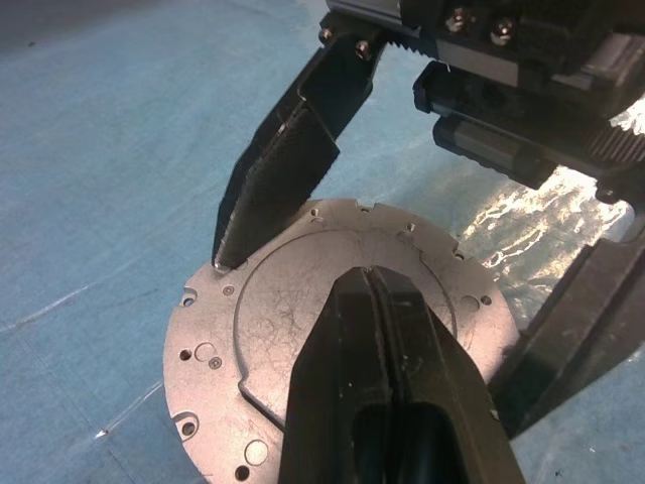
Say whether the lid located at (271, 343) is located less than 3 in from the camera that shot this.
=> No.
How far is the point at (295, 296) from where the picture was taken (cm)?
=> 11.0 cm.
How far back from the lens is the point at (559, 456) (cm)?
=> 12.1 cm.
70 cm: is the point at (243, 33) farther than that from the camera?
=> No.
